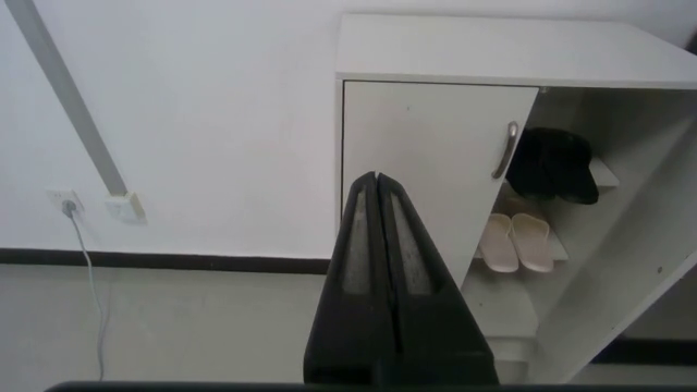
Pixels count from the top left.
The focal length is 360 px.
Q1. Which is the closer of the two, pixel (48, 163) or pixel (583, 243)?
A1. pixel (583, 243)

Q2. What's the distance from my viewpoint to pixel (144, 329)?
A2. around 34.6 inches

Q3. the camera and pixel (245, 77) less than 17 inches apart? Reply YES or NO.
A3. NO

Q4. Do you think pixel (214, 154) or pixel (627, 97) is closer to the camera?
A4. pixel (627, 97)

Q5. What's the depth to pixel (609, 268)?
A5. around 23.1 inches

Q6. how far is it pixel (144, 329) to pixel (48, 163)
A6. around 17.4 inches

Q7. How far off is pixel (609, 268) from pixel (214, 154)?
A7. around 30.1 inches

